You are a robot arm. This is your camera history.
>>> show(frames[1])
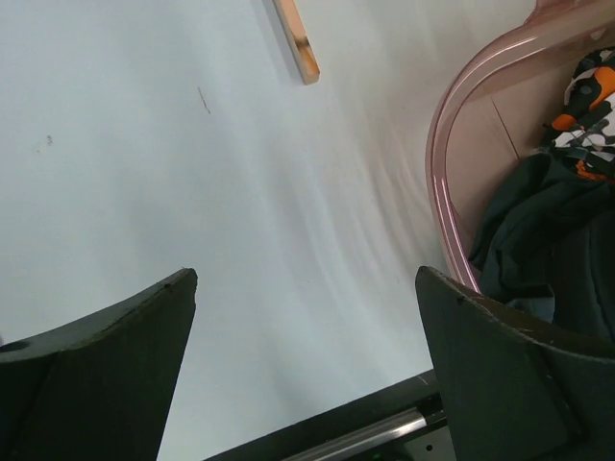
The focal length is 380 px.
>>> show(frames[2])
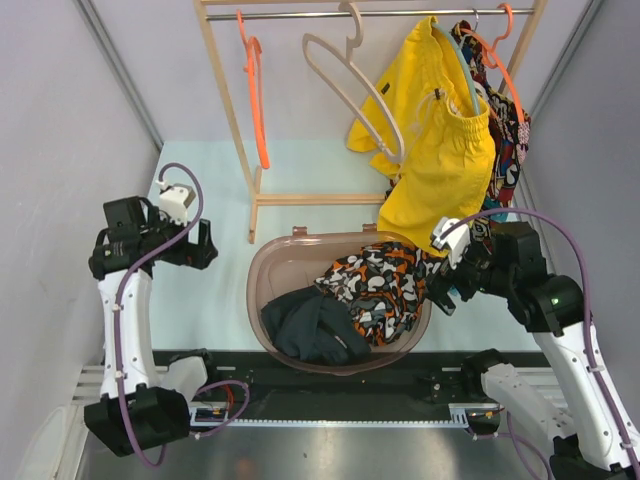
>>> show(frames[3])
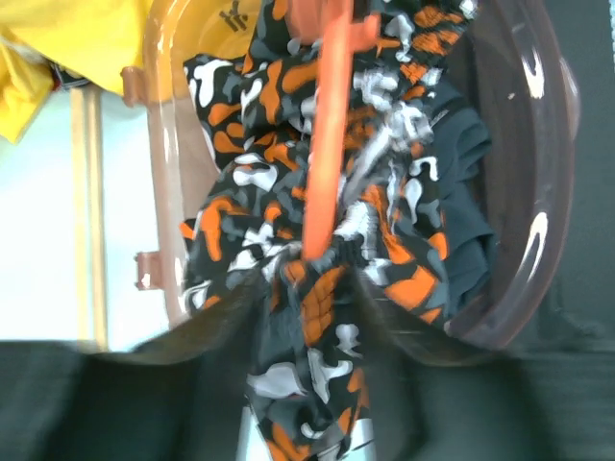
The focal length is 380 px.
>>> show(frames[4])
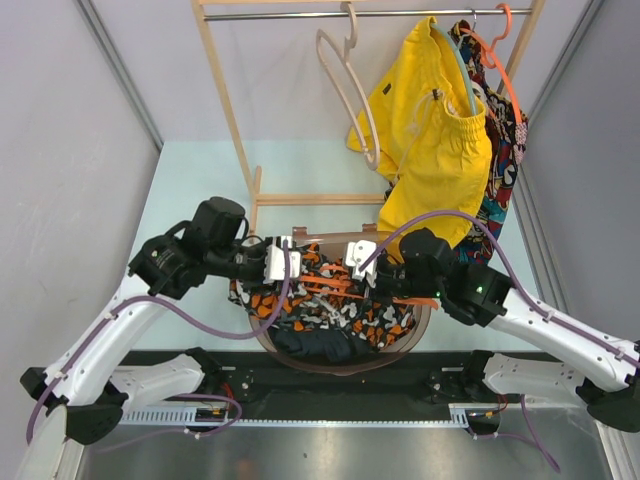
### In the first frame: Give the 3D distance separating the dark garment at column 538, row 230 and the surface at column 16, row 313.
0.469 metres

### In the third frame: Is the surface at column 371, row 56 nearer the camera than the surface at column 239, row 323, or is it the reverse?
the surface at column 239, row 323

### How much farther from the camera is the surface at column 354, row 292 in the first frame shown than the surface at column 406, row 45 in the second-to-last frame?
0.083 metres

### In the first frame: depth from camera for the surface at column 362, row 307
0.351 metres

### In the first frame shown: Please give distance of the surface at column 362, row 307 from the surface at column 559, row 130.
0.240 metres

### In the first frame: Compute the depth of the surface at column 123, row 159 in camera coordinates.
0.333 metres

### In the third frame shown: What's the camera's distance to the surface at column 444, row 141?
0.281 metres

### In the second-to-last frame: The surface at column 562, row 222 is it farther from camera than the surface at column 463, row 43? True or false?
false

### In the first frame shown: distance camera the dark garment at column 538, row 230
0.326 metres

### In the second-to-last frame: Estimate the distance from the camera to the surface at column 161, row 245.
0.348 metres

